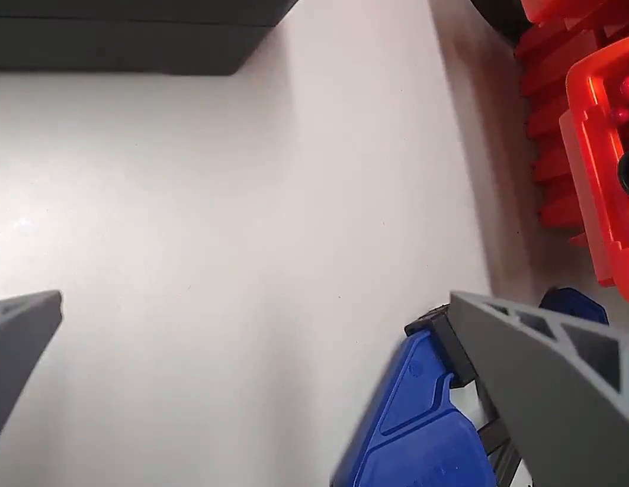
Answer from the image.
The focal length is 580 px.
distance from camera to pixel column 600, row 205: 24.1 cm
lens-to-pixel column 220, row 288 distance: 27.1 cm
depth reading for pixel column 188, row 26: 23.3 cm
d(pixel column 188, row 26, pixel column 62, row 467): 18.9 cm
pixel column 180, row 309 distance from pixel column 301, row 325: 6.0 cm
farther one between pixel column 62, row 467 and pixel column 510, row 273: pixel column 510, row 273
